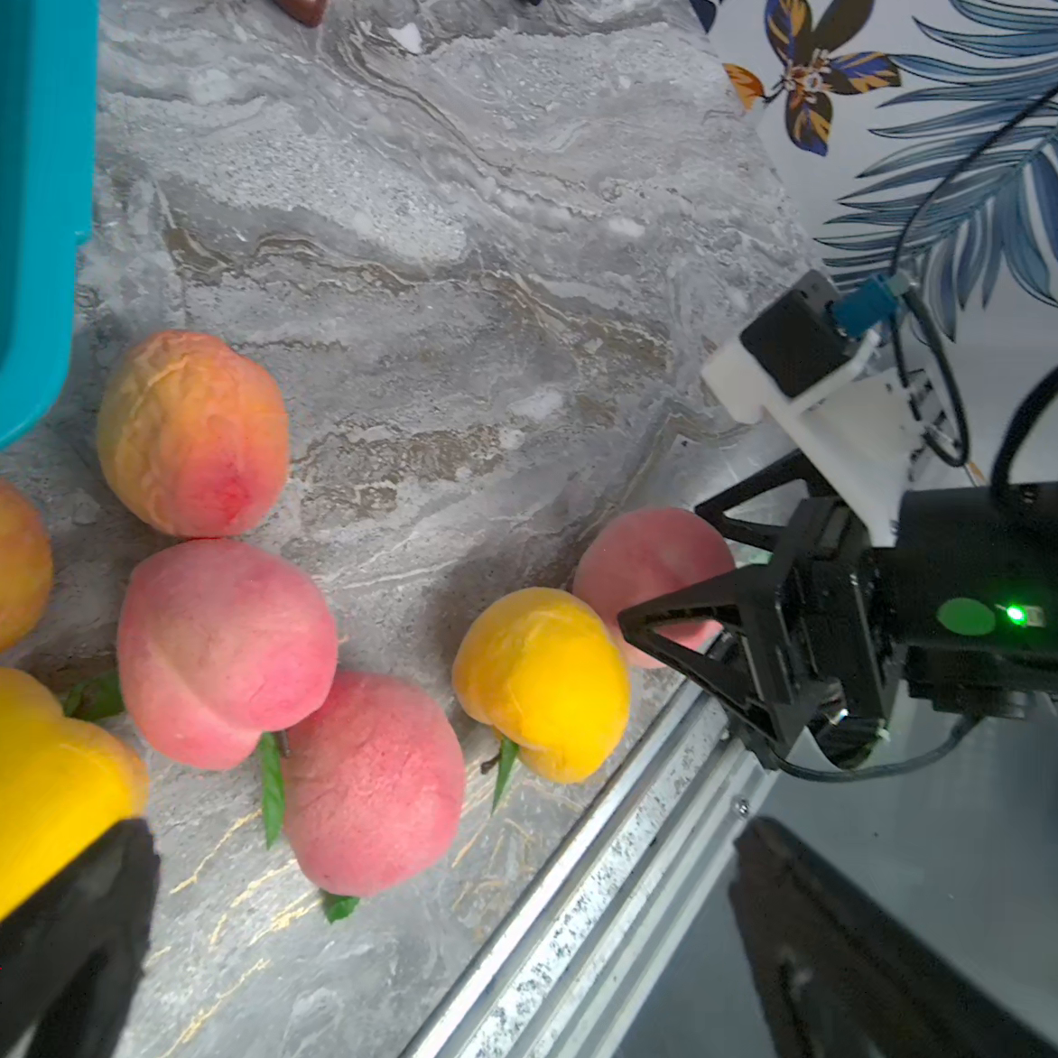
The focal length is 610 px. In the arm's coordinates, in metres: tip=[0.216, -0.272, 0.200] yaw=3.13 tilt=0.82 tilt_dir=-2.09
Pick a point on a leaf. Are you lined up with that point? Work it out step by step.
Leaf: at (274, 832)
Going straight down, the gripper lands at: (269, 746)
Gap right in the image ~ 0.004 m
Gap up in the image ~ -0.028 m
Image right, in the arm's axes = (cos(yaw), sin(yaw)) = (cos(3.13), sin(3.13)) = (-1.000, 0.012)
Image up, in the arm's axes = (-sin(yaw), cos(yaw)) = (-0.012, -1.000)
Move = gap right * image right + gap up * image up = 0.004 * (-1.000, 0.012) + (-0.028) * (-0.012, -1.000) = (-0.004, 0.028) m
Goal = tip + move = (0.216, -0.272) + (-0.004, 0.028) = (0.212, -0.244) m
Length of the move = sqrt((-0.004)**2 + 0.028**2) = 0.028 m
Lined up (within 0.02 m)? 0.028 >= 0.02, so no
